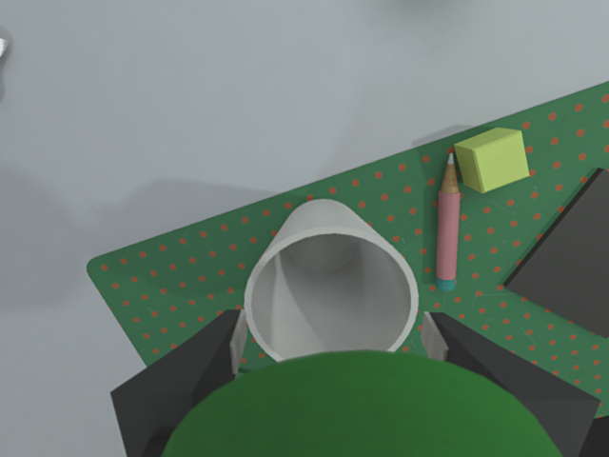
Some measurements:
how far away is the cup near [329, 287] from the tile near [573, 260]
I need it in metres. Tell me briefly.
The distance is about 0.160 m.
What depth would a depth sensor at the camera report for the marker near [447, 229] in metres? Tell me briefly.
The camera is 0.208 m from the marker near [447, 229].
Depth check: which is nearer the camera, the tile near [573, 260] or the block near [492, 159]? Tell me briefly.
Going with the block.
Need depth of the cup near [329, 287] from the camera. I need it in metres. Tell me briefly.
Approximately 0.212 m.
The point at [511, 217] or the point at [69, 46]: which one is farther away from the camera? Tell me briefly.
I'd go with the point at [511, 217].
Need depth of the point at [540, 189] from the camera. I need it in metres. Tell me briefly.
About 0.211 m.
